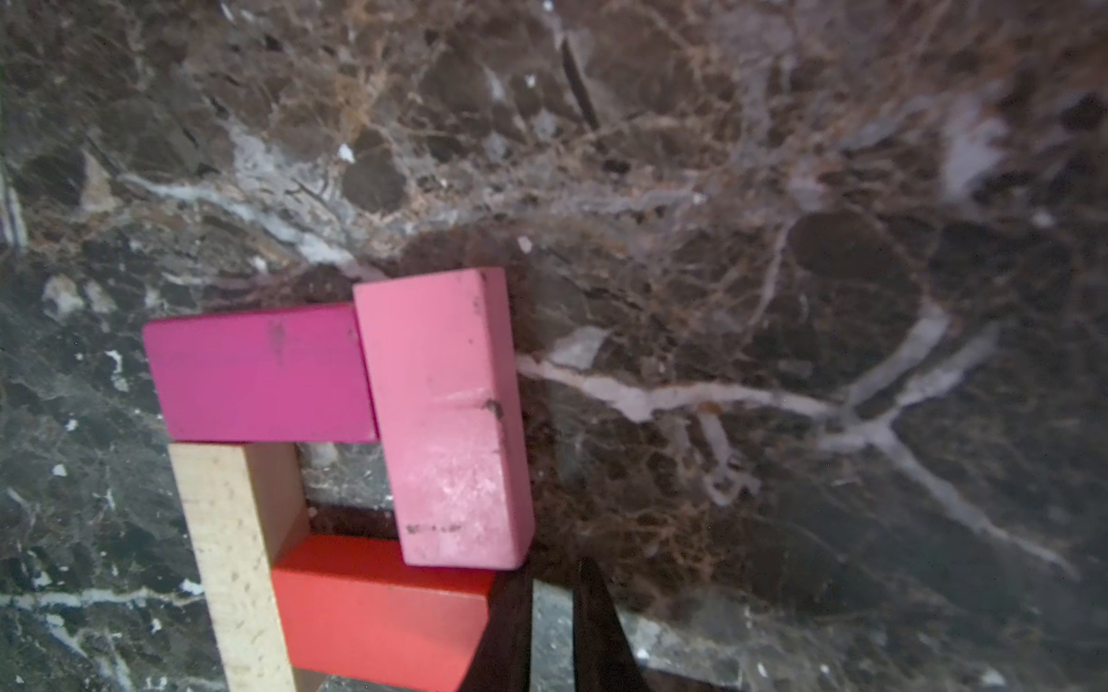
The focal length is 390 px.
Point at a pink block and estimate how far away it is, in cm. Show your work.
Pixel: (436, 327)
Edges: (428, 275), (463, 566)
Size in the image = sqrt((463 - 428)**2 + (566 - 275)**2) = 293 px
True size ~ 6.0 cm
Depth = focal length * true size / size in the image = 390 * 6.0 / 293 = 8.0 cm
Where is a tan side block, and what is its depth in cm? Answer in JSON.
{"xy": [240, 488], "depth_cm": 9.7}
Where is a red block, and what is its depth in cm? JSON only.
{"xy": [378, 621], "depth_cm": 9.5}
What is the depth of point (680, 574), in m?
0.09
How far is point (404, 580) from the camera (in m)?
0.09
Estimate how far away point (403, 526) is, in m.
0.09
